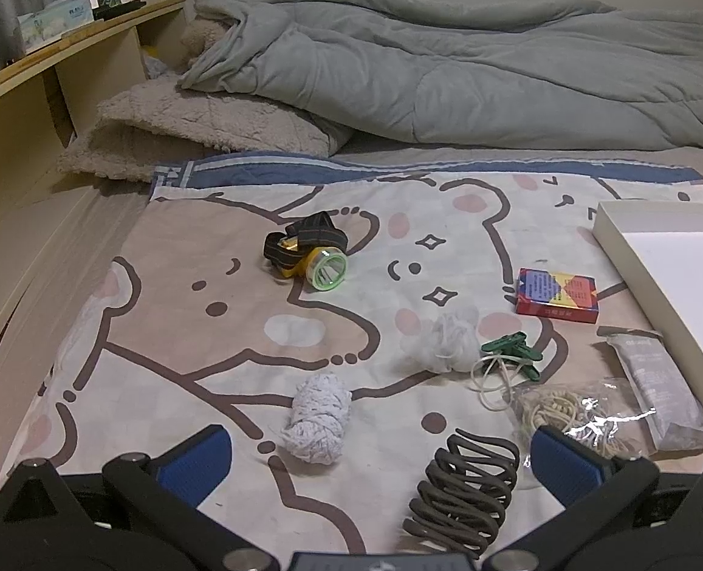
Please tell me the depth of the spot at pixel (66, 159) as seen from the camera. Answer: It's 70.9 cm away.
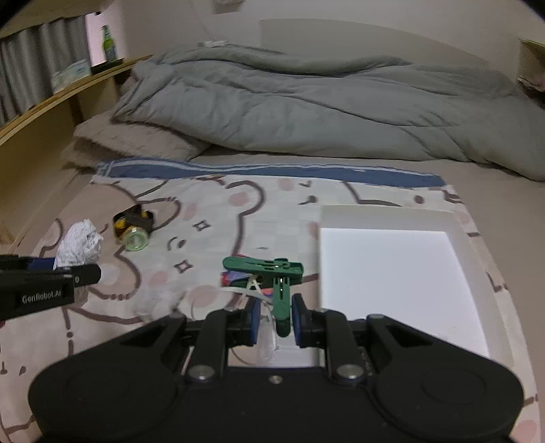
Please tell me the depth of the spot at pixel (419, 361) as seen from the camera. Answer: It's 5.4 cm away.
